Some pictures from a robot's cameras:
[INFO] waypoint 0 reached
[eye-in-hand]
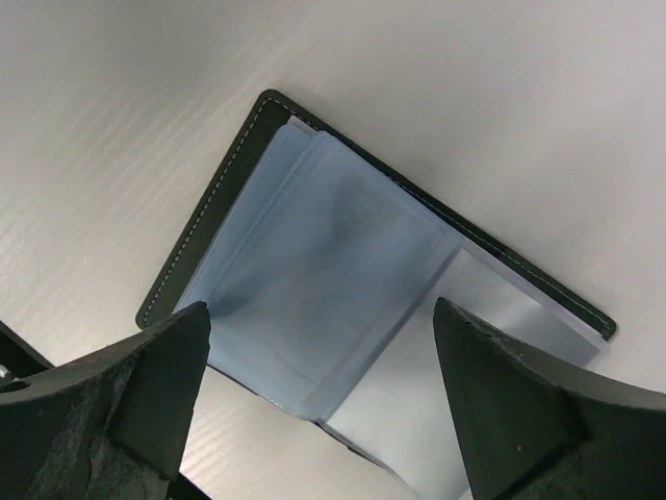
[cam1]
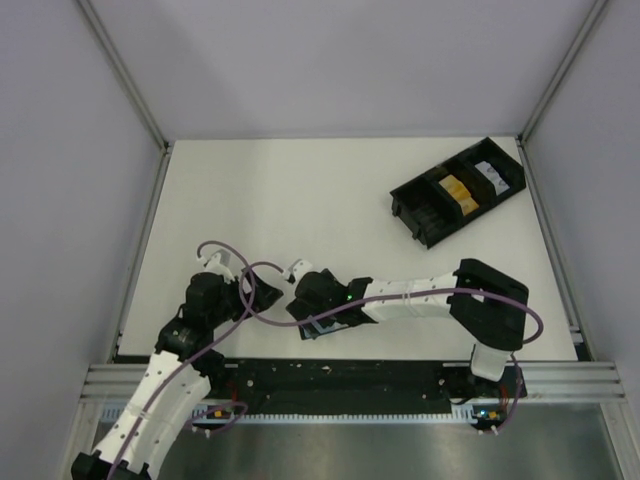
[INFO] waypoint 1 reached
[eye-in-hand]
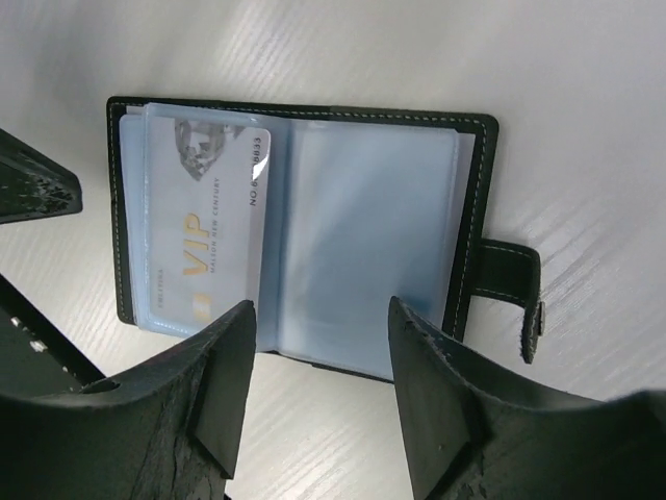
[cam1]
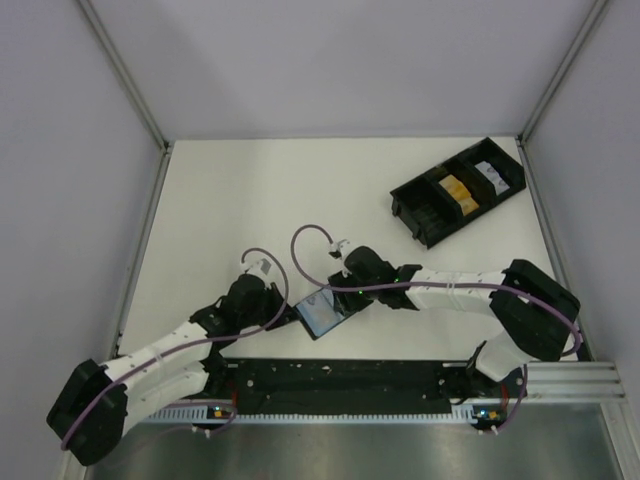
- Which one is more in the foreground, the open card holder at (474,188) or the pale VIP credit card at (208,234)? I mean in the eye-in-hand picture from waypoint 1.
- the open card holder
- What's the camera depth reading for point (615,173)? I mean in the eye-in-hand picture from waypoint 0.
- ~0.148 meters
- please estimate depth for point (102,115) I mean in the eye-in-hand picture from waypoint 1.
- ~0.179 meters
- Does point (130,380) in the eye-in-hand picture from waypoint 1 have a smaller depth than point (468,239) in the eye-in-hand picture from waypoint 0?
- yes
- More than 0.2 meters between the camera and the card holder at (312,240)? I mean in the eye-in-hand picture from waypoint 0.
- no
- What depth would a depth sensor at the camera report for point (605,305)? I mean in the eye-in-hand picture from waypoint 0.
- ~0.161 meters
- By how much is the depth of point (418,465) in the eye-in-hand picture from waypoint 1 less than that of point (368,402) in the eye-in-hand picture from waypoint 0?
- 0.066 meters
